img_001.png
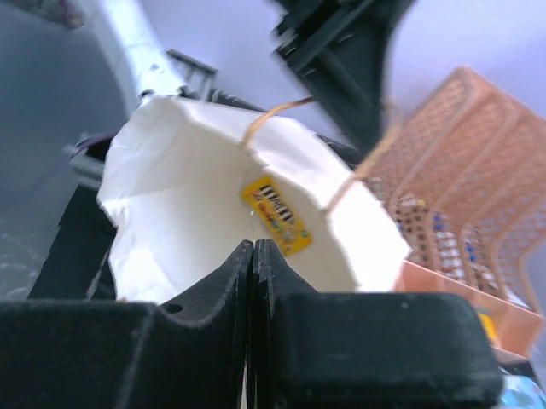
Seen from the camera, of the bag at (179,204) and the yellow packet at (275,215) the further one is the yellow packet.
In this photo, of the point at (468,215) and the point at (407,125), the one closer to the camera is the point at (407,125).
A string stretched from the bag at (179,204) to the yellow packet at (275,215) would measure 152 millimeters.
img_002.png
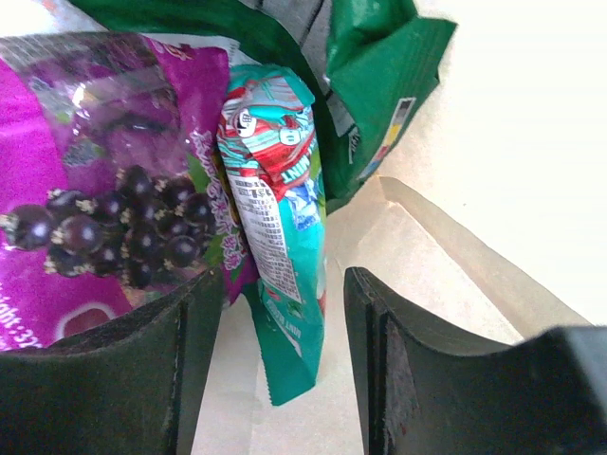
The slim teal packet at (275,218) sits 165 millimeters from the camera.
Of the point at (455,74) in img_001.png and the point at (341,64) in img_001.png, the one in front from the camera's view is the point at (341,64) in img_001.png.
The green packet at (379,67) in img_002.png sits 145 millimeters from the camera.
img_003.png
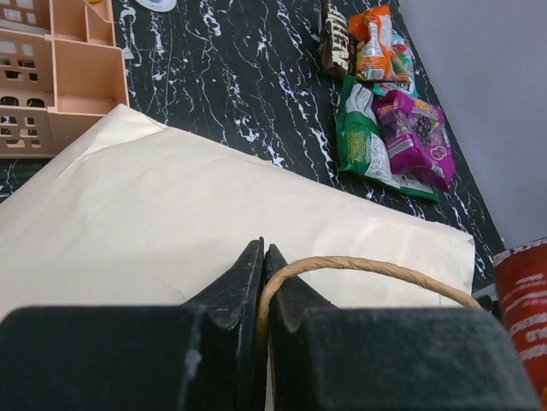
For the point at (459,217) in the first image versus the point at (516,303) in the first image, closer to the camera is the point at (516,303) in the first image.
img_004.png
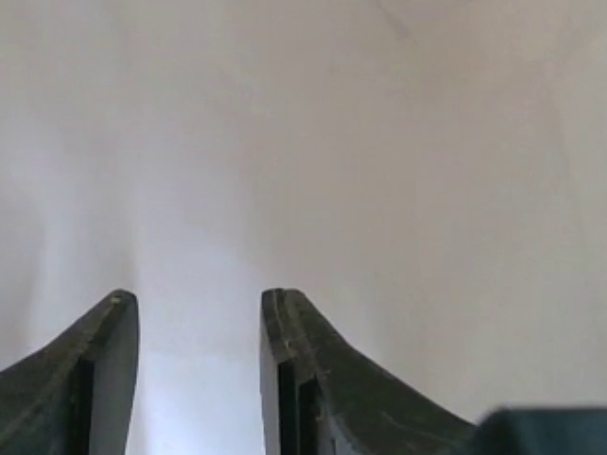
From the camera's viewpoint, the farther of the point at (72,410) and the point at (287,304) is the point at (287,304).
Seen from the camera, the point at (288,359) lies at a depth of 108 millimeters.
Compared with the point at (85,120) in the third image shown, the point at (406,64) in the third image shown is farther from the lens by 369 millimeters.
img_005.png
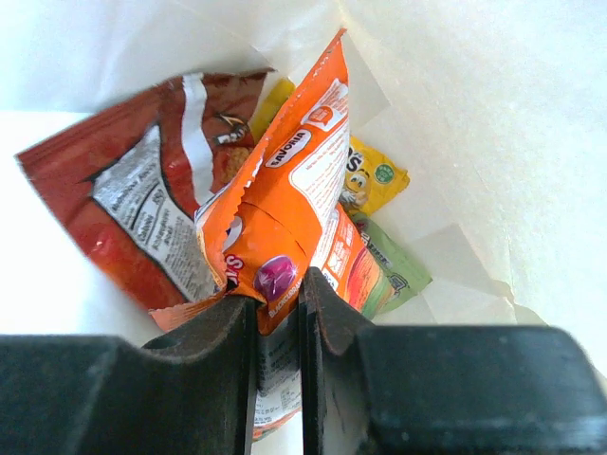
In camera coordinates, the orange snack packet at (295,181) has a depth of 129 millimeters.
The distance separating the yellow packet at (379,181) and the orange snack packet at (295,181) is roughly 184 millimeters.
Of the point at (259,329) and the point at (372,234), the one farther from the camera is the point at (372,234).
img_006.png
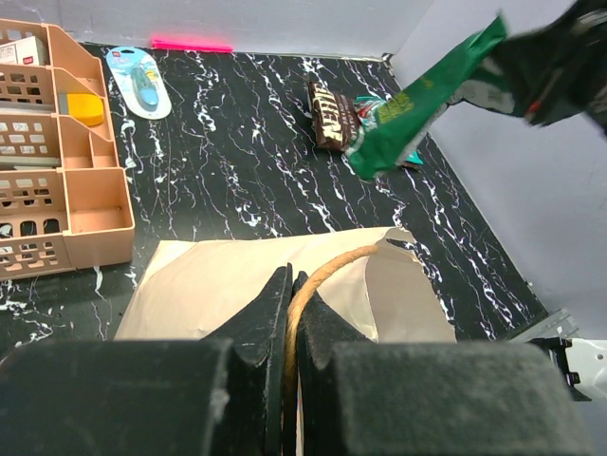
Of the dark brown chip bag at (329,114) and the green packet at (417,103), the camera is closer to the green packet.
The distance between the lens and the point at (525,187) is 768 millimeters.
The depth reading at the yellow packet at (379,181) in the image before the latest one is 300 millimeters.
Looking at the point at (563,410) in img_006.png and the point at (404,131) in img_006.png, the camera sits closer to the point at (563,410) in img_006.png.
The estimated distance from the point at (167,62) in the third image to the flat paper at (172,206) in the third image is 322 millimeters.
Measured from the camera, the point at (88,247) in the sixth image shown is 410 millimeters away.
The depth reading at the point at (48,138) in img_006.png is 461 millimeters.
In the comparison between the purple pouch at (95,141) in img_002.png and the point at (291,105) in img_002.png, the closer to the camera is the purple pouch at (95,141) in img_002.png.
